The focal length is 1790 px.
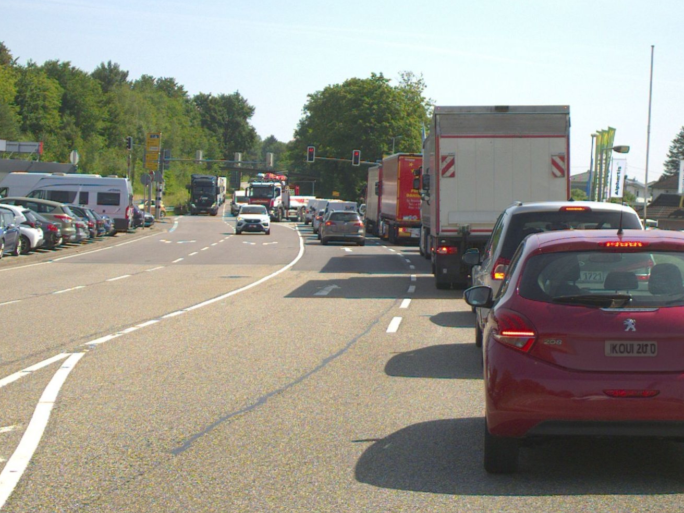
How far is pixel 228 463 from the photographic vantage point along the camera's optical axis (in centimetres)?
1134

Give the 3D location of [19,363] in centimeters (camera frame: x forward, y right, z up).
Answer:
(1840, -333, -109)

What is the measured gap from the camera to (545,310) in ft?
34.1

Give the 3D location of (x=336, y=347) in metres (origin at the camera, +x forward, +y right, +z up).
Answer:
(20.71, -0.07, -1.05)

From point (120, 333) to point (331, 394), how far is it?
774 centimetres

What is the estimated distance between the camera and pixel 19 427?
12.9 m

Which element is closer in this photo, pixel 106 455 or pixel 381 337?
pixel 106 455

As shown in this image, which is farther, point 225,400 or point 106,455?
point 225,400

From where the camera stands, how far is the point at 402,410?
14.4 m

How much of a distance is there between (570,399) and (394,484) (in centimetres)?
115

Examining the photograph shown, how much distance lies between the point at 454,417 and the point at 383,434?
1.12 m

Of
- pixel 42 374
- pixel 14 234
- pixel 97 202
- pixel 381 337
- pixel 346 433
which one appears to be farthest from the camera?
pixel 97 202

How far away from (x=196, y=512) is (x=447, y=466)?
6.92 feet

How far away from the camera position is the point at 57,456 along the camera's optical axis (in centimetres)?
1143

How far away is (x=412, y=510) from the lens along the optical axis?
9.52 m

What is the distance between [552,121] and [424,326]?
1049 centimetres

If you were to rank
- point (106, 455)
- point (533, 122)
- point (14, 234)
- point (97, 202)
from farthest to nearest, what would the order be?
1. point (97, 202)
2. point (14, 234)
3. point (533, 122)
4. point (106, 455)

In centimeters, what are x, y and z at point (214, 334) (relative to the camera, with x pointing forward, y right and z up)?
(2290, -164, -99)

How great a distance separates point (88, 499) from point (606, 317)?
10.2 ft

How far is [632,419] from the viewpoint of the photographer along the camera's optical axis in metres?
10.1

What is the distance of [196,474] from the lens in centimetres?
1069

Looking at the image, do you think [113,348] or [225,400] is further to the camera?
[113,348]

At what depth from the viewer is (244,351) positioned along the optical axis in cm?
2030
